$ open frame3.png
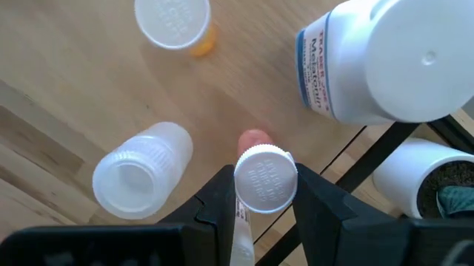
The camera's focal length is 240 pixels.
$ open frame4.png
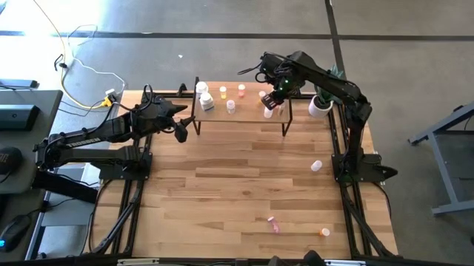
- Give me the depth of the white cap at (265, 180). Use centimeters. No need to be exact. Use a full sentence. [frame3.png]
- The distance between the lens and the white cap at (265, 180) is 9 cm.
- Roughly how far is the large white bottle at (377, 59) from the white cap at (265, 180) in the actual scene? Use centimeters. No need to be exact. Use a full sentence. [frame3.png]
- The actual distance between the large white bottle at (377, 59) and the white cap at (265, 180) is close to 5 cm.
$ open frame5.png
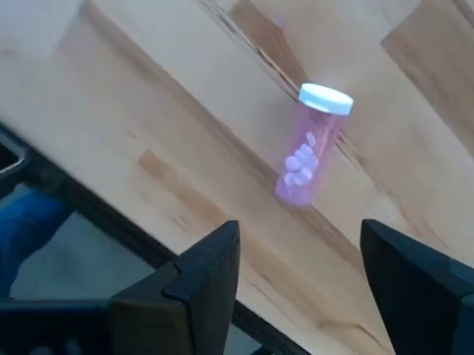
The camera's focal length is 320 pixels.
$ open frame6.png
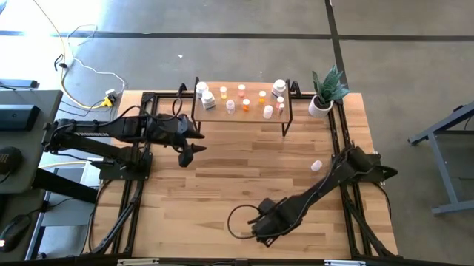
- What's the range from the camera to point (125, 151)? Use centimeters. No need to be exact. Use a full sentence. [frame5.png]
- Point (125, 151) has a depth from the camera of 20 cm.
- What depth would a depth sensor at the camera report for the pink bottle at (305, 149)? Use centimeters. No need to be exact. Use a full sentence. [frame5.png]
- The pink bottle at (305, 149) lies at roughly 18 cm from the camera.
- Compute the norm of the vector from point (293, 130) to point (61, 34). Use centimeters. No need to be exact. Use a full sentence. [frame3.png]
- Going straight from point (293, 130) to point (61, 34) covers 15 cm.
